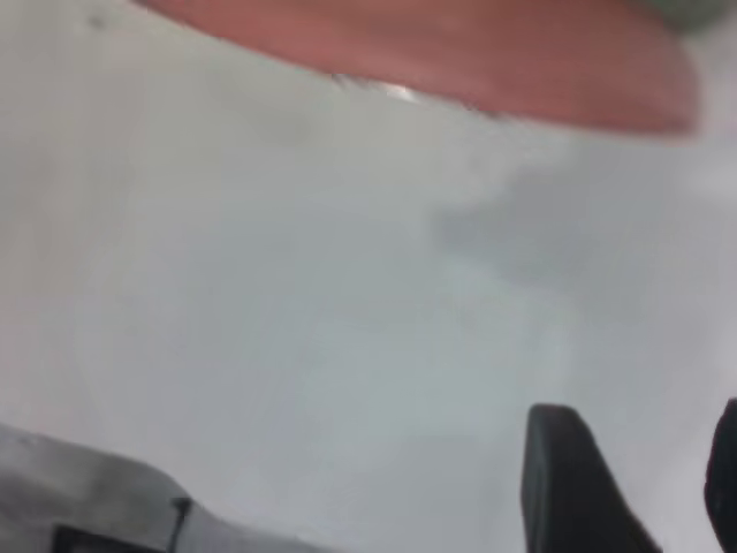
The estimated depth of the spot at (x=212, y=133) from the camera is 37.8 cm.
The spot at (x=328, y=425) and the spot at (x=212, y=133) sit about 17.7 cm from each other.
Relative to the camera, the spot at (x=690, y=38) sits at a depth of 33.8 cm.
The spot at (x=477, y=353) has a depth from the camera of 38.6 cm.
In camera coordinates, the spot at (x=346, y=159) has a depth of 37.2 cm.
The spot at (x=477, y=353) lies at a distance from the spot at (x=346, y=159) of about 12.8 cm.
